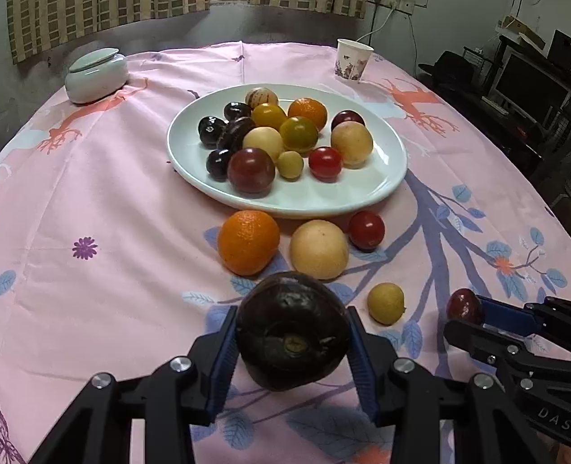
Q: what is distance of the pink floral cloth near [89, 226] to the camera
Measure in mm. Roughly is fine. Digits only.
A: 206
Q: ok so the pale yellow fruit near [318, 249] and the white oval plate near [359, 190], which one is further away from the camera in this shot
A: white oval plate
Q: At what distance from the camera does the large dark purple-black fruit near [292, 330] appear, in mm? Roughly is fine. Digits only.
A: 94
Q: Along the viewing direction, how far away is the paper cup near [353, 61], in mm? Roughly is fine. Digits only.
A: 442
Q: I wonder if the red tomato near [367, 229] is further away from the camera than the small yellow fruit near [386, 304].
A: yes
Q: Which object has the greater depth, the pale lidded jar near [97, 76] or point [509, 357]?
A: pale lidded jar near [97, 76]
